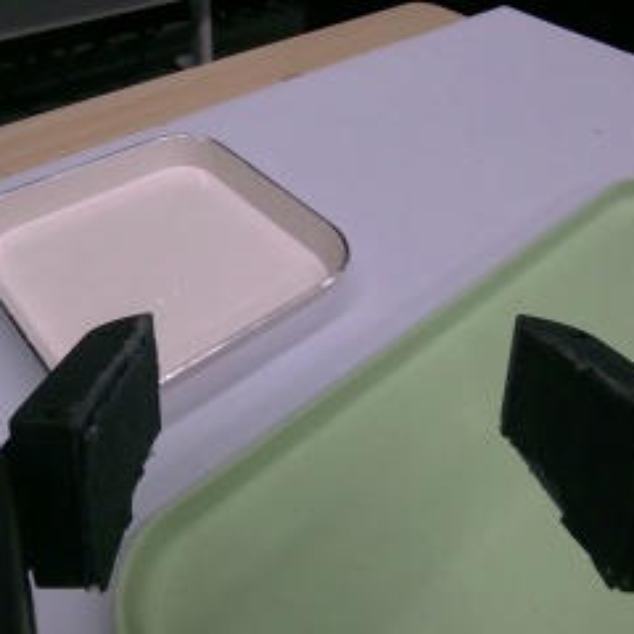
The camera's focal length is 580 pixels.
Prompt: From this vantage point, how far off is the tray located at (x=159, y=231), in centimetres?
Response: 31.3

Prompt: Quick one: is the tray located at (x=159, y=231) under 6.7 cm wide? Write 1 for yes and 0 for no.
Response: 0

